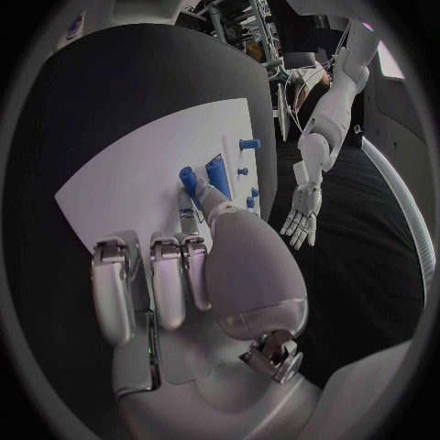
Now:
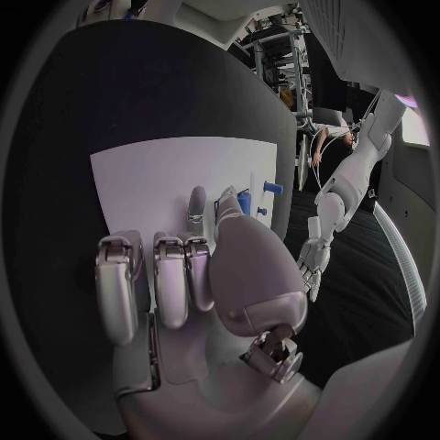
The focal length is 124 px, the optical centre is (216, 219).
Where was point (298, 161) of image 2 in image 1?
[277, 112]
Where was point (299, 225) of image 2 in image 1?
[289, 175]
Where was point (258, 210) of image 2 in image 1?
[239, 171]
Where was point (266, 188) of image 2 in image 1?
[242, 146]
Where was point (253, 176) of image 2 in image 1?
[225, 138]
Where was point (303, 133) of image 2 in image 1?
[278, 82]
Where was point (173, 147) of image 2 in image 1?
[133, 140]
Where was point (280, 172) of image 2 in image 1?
[257, 127]
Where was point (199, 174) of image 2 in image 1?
[166, 156]
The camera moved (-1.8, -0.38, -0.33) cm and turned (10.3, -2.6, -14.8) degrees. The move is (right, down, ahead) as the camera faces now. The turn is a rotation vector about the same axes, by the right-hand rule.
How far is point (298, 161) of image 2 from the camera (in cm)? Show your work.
Same point in image 1: (277, 112)
Lens distortion: too large to triangulate
Estimated depth ≈ 118.6 cm
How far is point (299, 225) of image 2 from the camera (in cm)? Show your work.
Same point in image 1: (289, 175)
Lens distortion: too large to triangulate
Estimated depth ≈ 140.6 cm
